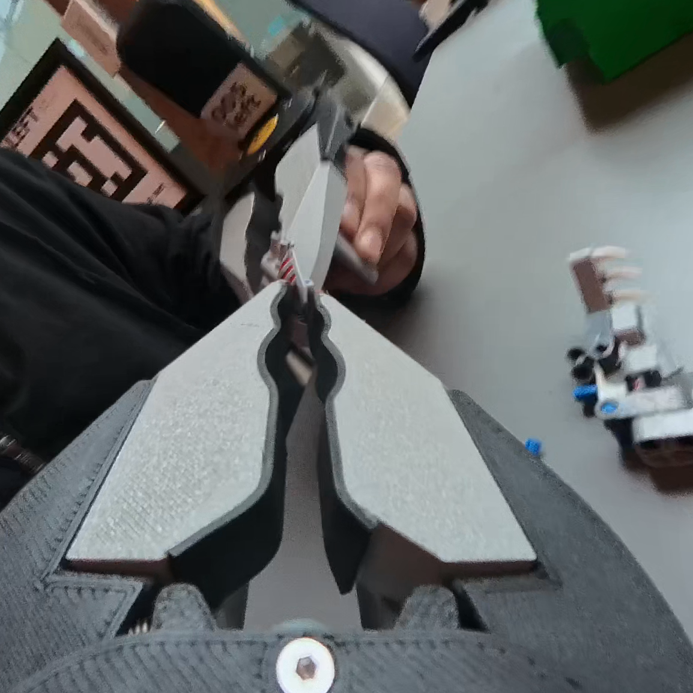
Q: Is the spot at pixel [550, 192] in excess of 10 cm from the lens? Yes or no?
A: yes
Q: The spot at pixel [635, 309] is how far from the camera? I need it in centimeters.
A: 17.4 cm
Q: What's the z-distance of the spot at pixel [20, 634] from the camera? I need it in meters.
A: 0.053 m
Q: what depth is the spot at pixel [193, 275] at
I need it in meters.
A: 0.463 m
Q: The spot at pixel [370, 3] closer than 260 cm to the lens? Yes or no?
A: yes
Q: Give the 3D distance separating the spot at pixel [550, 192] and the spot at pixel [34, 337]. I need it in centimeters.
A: 35.4 cm
